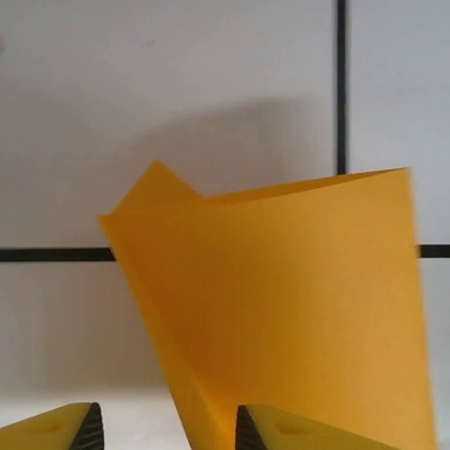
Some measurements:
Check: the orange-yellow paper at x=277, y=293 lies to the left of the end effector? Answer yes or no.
no

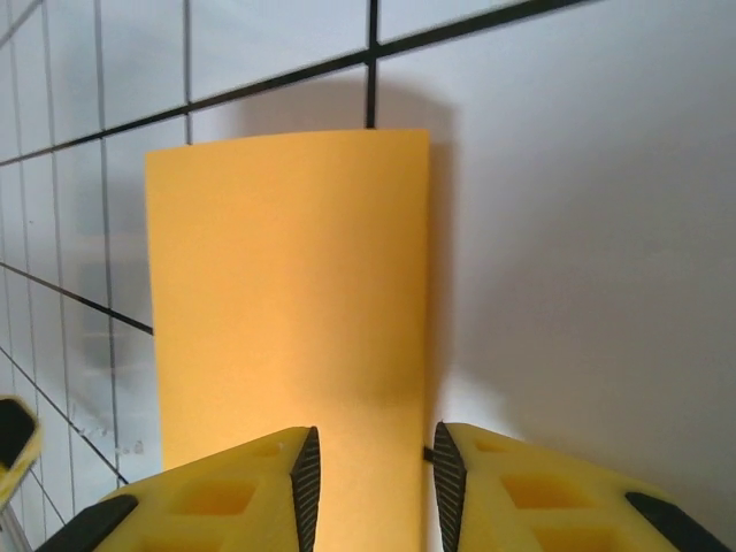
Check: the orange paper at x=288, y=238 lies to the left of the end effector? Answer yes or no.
yes

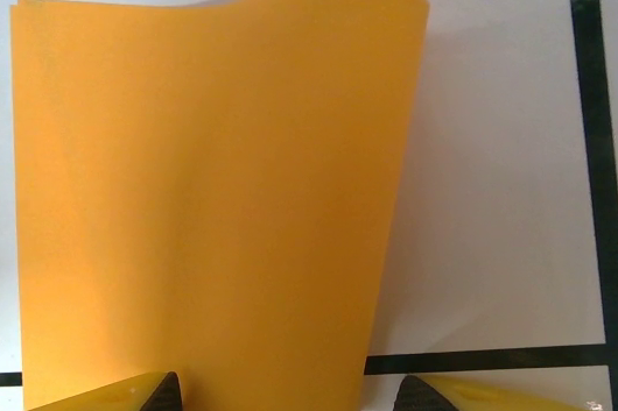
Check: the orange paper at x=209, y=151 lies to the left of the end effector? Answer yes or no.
yes

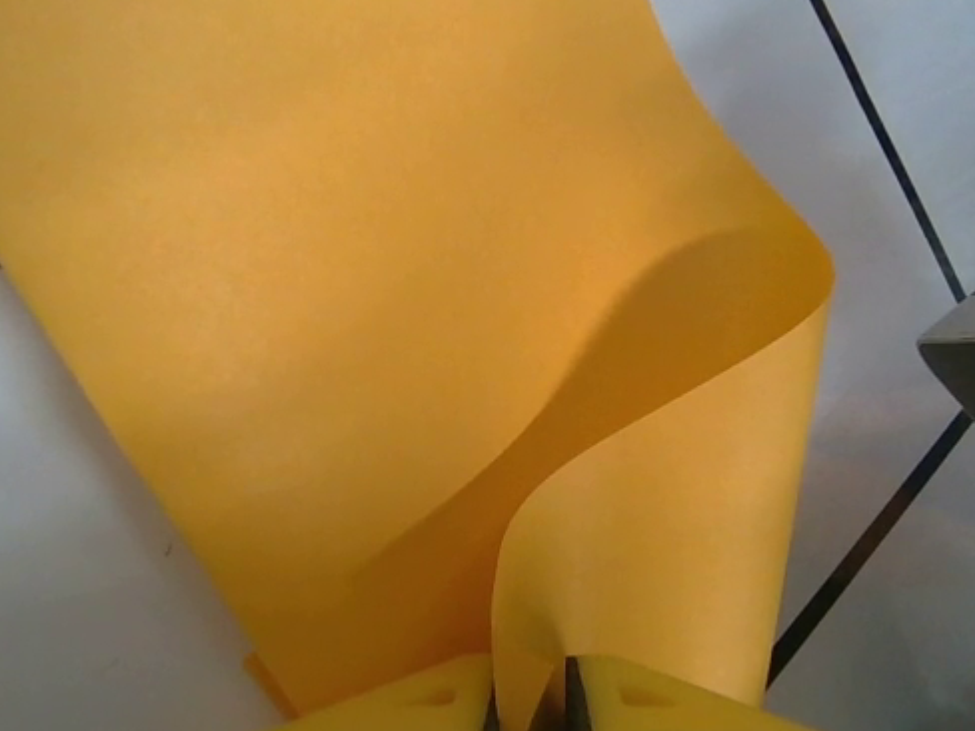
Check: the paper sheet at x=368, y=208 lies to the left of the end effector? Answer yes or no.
yes

